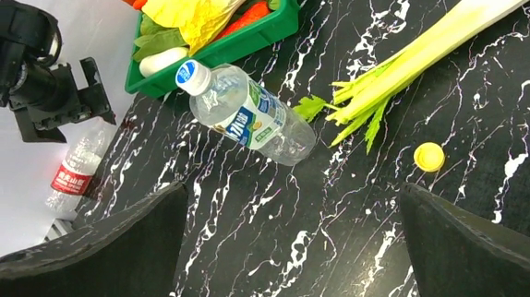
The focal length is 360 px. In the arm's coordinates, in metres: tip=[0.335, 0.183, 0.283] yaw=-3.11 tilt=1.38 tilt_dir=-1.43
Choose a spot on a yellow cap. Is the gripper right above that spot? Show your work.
Yellow cap: at (429, 158)
Going straight down, the gripper lands at: (441, 272)
Offset right in the picture: about 0.013 m (as if seen from straight overhead; perspective puts the point's pixel left of the landing spot)
Offset up in the picture: about 0.115 m
Picture right, in the arm's axes = (cos(yaw), sin(yaw)) = (cos(-3.11), sin(-3.11)) = (-1.000, -0.032)
Picture up, in the arm's axes = (-sin(yaw), cos(yaw)) = (0.032, -1.000)
Move = offset right * picture right + offset up * picture up = 0.013 * (-1.000, -0.032) + 0.115 * (0.032, -1.000) = (-0.009, -0.115) m
Goal = tip + move = (0.335, 0.183) + (-0.009, -0.115) = (0.326, 0.068) m
Length of the move = sqrt((-0.009)^2 + (-0.115)^2) = 0.115 m
Lined up (within 0.02 m)? 0.115 >= 0.02, so no
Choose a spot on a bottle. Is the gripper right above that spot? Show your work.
Bottle: at (228, 102)
Going straight down, the gripper lands at: (441, 272)
Offset right in the picture: about -0.141 m
Offset up in the picture: about 0.155 m
Picture right, in the arm's axes = (cos(yaw), sin(yaw)) = (cos(-3.11), sin(-3.11)) = (-1.000, -0.032)
Picture up, in the arm's axes = (-sin(yaw), cos(yaw)) = (0.032, -1.000)
Move = offset right * picture right + offset up * picture up = -0.141 * (-1.000, -0.032) + 0.155 * (0.032, -1.000) = (0.146, -0.150) m
Goal = tip + move = (0.335, 0.183) + (0.146, -0.150) = (0.481, 0.033) m
Length of the move = sqrt(0.146^2 + (-0.150)^2) = 0.209 m
Lined up (within 0.02 m)? 0.209 >= 0.02, so no
